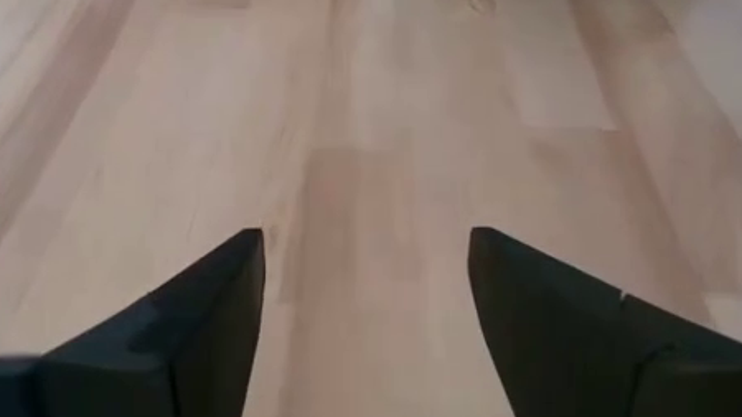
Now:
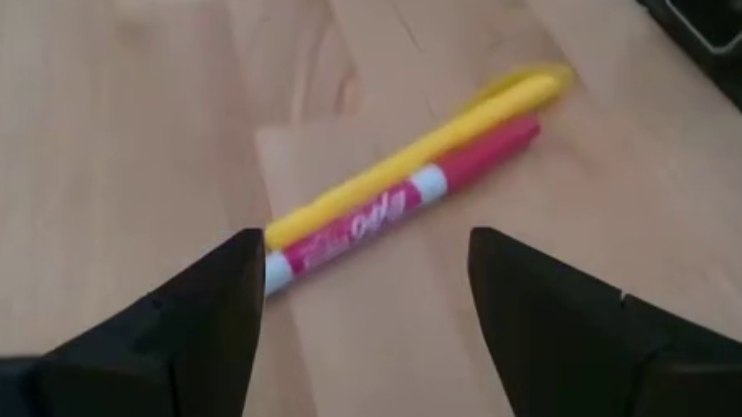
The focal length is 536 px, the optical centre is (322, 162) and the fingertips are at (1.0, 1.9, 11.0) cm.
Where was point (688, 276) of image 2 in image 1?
out of view
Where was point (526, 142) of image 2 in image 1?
out of view
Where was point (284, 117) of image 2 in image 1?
[734, 288]
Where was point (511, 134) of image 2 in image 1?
out of view
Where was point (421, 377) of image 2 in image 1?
out of view
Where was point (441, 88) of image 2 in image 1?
out of view
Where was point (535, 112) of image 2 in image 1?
out of view
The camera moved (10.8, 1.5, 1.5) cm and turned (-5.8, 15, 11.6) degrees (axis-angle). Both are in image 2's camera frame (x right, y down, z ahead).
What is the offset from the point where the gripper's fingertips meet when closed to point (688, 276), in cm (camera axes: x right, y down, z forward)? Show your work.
Same point in image 1: out of view, so can't triangulate
Estimated depth ≈ 17.0 cm
Right of the camera ≈ 11.8 cm
Down from the camera ≈ 3.6 cm
Offset = (right, down, depth) − fingertips = (11.8, 3.6, 17.0) − (1.0, 1.9, 11.0) = (10.8, 1.7, 6.0) cm
Would closing now pinch that exact spot? no
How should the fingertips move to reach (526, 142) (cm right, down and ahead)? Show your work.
Same point in image 1: out of view, so can't triangulate
Estimated depth ≈ 19.7 cm
Right of the camera = (x − centre x) × depth ÷ focal length = (526 − 322) × 19.7 ÷ 536 = 7.5 cm
Down from the camera = (y − centre y) × depth ÷ focal length = (142 − 162) × 19.7 ÷ 536 = -0.7 cm
Offset = (right, down, depth) − fingertips = (7.5, -0.7, 19.7) − (1.0, 1.9, 11.0) = (6.5, -2.6, 8.7) cm
Would closing now pinch that exact spot? no
